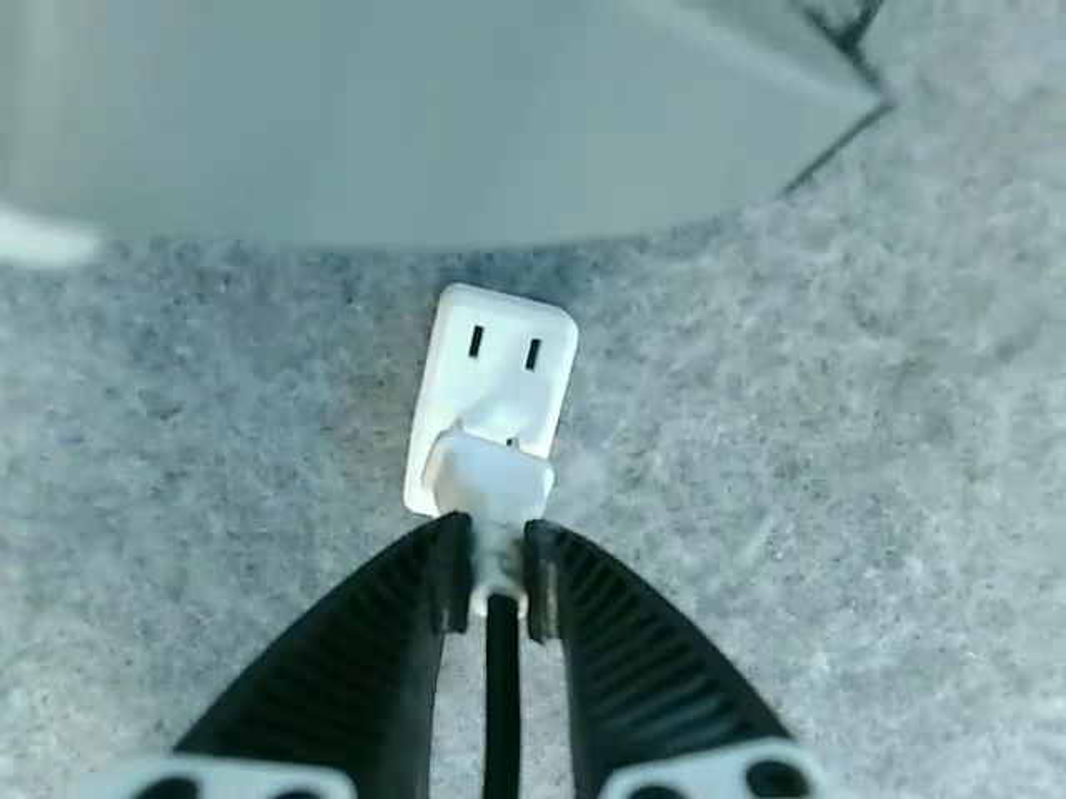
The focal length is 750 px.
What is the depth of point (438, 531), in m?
0.121
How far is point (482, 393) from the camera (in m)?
0.160
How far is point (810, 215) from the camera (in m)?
0.170
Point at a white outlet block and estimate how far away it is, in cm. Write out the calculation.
Pixel: (502, 348)
Opposite edges: (419, 394), (556, 425)
Size in pixels = √((556 − 419)² + (425 − 394)²) = 140 px
Physical size ≈ 3.0 cm
Distance from the camera = focal length × physical size / size in pixels = 750 × 3.0 / 140 = 16.1 cm
